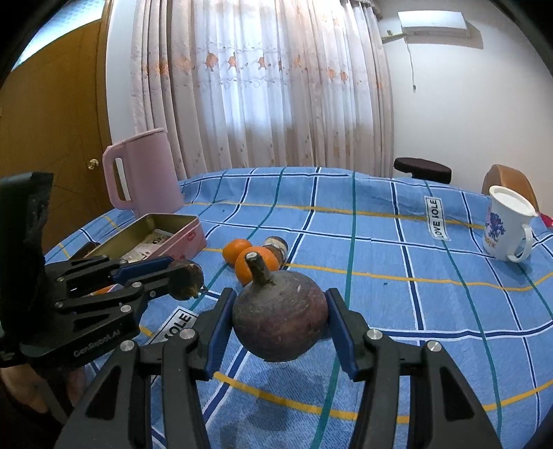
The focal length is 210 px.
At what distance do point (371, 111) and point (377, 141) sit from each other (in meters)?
0.346

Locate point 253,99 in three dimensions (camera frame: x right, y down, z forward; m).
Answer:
(-0.156, -0.846, 1.095)

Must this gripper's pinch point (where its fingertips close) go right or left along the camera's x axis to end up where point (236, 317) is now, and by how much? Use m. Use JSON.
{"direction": "left", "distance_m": 0.021}

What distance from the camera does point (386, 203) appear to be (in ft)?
1.111

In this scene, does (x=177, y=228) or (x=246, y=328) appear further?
(x=177, y=228)

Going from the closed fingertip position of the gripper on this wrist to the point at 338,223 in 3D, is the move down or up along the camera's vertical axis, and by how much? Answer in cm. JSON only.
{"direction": "up", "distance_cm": 5.9}

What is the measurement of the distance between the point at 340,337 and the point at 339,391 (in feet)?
0.267

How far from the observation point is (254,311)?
0.295 feet

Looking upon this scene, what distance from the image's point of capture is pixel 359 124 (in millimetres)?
1704

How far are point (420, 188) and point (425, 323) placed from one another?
10.83 inches

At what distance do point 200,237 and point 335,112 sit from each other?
1.623m

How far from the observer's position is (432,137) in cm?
167.8

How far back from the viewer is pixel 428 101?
59.27 inches

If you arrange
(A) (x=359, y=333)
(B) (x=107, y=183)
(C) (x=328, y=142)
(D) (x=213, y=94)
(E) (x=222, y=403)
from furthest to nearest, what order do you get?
(C) (x=328, y=142), (D) (x=213, y=94), (B) (x=107, y=183), (E) (x=222, y=403), (A) (x=359, y=333)

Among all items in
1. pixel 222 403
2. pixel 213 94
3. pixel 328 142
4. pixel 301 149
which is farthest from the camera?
pixel 328 142

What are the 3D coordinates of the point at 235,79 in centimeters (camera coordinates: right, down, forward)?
(-24.8, -92.1, 96.1)

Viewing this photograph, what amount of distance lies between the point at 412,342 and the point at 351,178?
1.027 feet

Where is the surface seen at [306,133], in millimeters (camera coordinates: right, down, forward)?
(190, -717, 1326)

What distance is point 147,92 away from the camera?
0.700 metres

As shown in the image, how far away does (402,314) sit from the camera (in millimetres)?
170

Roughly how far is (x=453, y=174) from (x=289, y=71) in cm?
195.2

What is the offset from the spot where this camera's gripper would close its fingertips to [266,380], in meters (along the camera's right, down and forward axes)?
(-0.010, 0.073, 0.007)

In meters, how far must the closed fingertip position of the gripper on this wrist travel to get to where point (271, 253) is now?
0.100

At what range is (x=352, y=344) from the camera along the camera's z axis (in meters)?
0.071

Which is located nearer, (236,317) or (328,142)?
(236,317)

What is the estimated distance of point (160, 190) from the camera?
0.439m

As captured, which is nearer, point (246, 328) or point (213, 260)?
point (246, 328)
